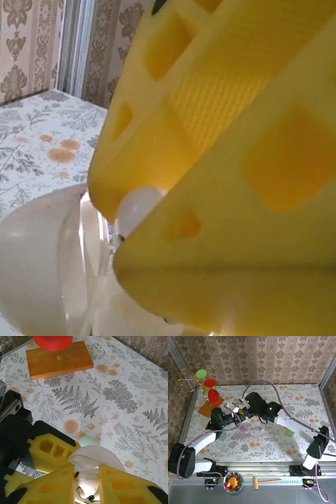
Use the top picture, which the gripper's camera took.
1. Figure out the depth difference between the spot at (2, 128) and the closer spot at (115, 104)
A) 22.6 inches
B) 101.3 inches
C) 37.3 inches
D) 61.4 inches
A
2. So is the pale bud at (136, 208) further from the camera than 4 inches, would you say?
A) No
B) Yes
A
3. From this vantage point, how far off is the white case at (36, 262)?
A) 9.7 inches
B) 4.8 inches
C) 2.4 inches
C
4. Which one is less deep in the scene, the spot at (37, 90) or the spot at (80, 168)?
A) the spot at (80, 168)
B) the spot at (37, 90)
A
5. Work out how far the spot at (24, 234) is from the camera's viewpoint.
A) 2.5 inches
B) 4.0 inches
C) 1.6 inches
A
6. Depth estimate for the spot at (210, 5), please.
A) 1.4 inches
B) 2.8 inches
B
